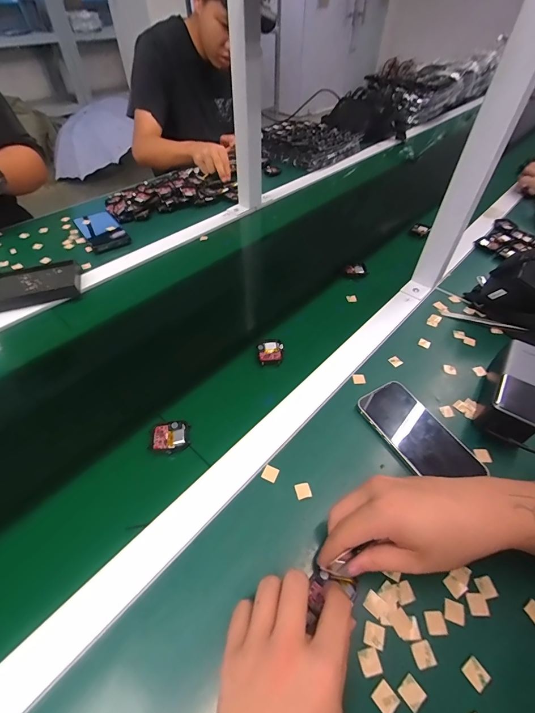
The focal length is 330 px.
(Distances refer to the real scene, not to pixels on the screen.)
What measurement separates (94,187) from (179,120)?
1.630m

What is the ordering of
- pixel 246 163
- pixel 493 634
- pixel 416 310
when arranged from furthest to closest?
pixel 246 163 → pixel 416 310 → pixel 493 634

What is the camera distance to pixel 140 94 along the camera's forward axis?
1020 mm

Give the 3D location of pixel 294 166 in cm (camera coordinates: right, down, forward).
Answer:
(8.1, -57.0, 98.1)

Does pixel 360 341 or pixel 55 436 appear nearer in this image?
pixel 360 341

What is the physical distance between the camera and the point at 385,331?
636 millimetres

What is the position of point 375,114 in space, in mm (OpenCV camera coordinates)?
(377, -845, 1145)

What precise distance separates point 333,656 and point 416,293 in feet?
1.692

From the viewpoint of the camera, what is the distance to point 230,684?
0.215 m

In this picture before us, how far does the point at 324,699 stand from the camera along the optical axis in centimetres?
19.5

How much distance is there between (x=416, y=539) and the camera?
24.4 cm

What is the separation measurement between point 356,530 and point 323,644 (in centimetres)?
7.7

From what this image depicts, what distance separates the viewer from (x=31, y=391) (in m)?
0.847

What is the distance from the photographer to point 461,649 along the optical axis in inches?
10.54

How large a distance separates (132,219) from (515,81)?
2.245 ft

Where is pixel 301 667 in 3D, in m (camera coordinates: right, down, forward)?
(0.021, 0.194, 0.204)

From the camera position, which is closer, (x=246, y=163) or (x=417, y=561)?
(x=417, y=561)

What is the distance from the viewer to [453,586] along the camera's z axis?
0.971 ft

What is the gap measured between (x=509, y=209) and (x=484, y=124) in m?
0.545

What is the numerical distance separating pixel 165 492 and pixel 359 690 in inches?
31.52

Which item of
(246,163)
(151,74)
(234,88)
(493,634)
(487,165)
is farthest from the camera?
(151,74)

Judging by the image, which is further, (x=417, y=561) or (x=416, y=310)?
(x=416, y=310)

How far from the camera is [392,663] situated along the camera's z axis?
0.260 metres
